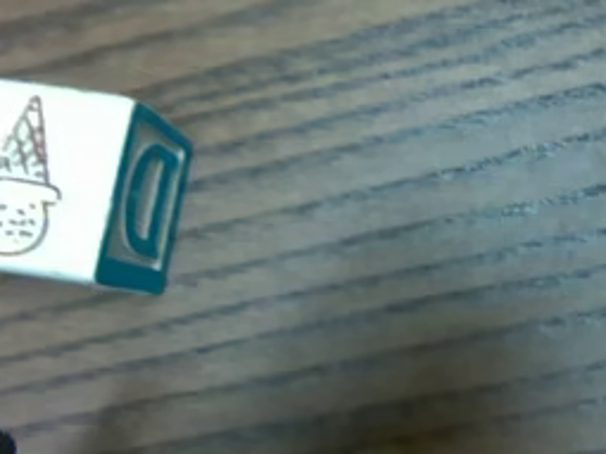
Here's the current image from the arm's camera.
### Is the white teal-sided wooden cube @ 46,186 nearer to the point the photo was taken from than pixel 103,300?
a. Yes b. No
a. Yes

### Check whether the distance from the camera to pixel 535,307 is below 8.3in.
a. Yes b. No
a. Yes

### pixel 219,20 further from lens than pixel 51,174
a. Yes b. No
a. Yes

### dist pixel 219,20 to pixel 89,129?
a. 3.4in b. 1.7in
b. 1.7in

### How far does the camera sit from pixel 393,53?
a. 11.0in b. 5.9in c. 3.1in
b. 5.9in

### How far off is pixel 5,122 from whoever took this picture?
a. 7.9in b. 5.0in
b. 5.0in

### what depth is pixel 89,129 at
a. 3.3in b. 4.9in
b. 4.9in

### I want to know how far the white teal-sided wooden cube @ 46,186 is from pixel 5,122.
a. 1.0in b. 0.5in
b. 0.5in

